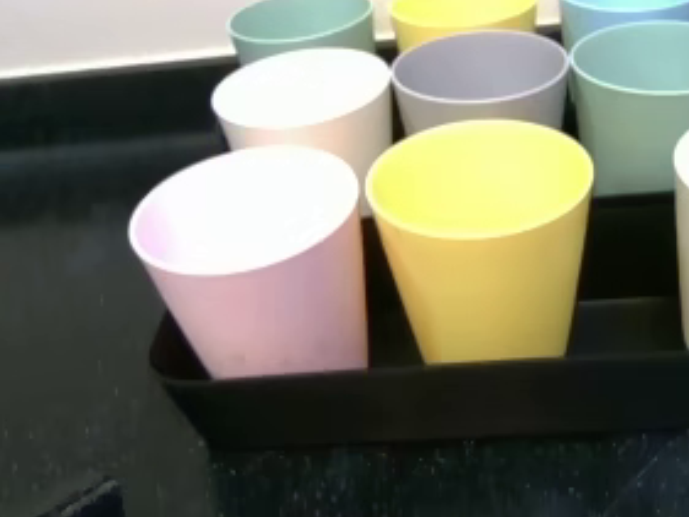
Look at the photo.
Q1. Looking at the pink cup located at x=243, y=231, how wide is it? Answer in m. Format: JSON
A1. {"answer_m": 0.066}

Q2. How far would I have to move to get from the pink cup located at x=243, y=231 to the tray located at x=631, y=385 in a straight line? Answer in m. Format: JSON
A2. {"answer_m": 0.144}

Q3. What's the depth to the pink cup located at x=243, y=231? Answer in m. Format: JSON
A3. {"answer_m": 0.279}

Q4. How wide does the yellow cup located at x=476, y=184 measure? Answer in m. Format: JSON
A4. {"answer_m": 0.064}

Q5. Quick one: depth of the tray? Answer in m. Format: JSON
A5. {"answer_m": 0.268}

